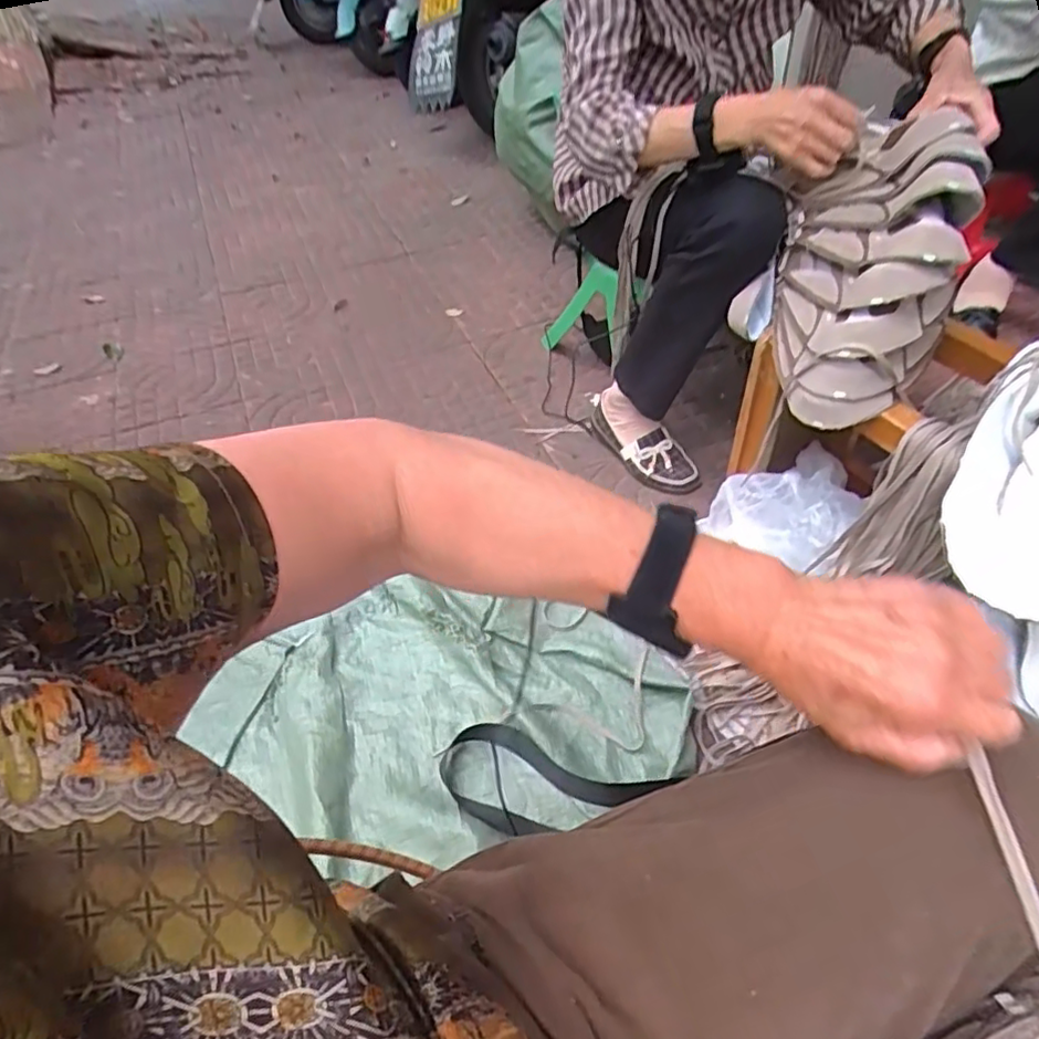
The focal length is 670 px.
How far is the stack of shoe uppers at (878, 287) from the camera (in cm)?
83.8
